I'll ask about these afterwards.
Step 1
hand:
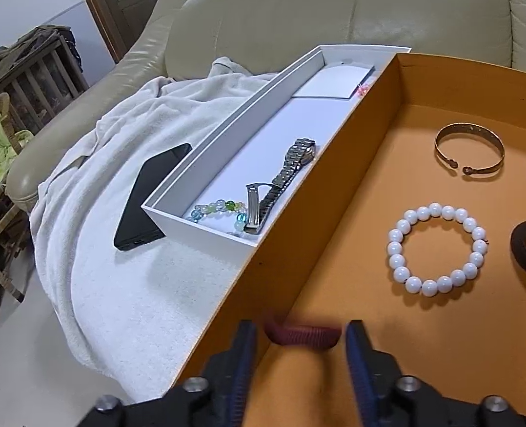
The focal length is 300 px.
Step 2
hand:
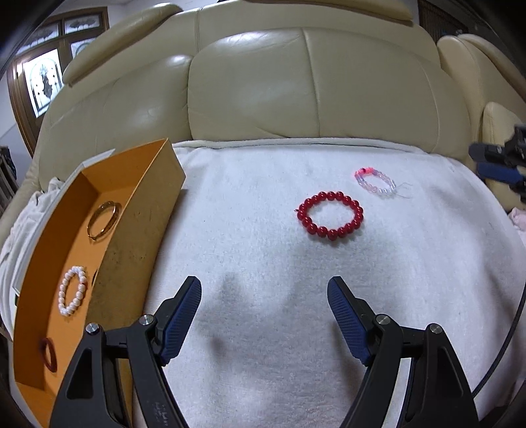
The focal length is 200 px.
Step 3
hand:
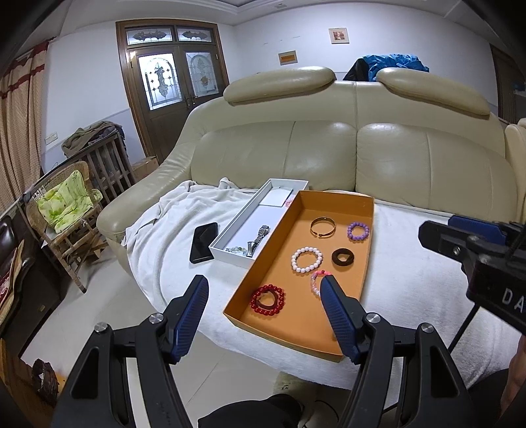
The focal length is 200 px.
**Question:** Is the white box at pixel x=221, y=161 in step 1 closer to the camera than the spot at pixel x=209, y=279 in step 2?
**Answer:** No

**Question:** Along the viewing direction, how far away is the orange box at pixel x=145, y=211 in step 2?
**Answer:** Approx. 0.162m

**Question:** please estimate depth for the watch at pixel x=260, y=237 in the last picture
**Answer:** Approx. 0.488m

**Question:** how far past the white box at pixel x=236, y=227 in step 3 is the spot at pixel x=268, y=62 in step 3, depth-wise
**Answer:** Approx. 2.738m

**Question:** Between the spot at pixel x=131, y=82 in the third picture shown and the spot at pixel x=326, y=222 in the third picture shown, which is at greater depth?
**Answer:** The spot at pixel x=131, y=82 in the third picture shown

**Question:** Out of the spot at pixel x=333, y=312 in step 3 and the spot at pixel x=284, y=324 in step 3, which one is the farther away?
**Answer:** The spot at pixel x=284, y=324 in step 3

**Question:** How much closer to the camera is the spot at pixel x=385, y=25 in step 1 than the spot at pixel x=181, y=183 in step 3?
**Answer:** 0.513m

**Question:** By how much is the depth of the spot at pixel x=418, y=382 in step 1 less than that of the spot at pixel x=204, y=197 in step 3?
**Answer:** 0.632m

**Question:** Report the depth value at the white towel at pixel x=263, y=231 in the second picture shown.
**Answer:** Approx. 0.183m

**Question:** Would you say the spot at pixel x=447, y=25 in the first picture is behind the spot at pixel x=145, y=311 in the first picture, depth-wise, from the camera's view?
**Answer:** Yes

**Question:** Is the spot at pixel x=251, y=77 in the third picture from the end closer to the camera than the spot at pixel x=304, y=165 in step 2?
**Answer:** No

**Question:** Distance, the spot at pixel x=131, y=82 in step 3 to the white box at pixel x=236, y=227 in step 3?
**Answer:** Approx. 2.913m

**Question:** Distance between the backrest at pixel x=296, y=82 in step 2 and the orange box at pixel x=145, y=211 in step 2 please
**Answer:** Approx. 0.295m

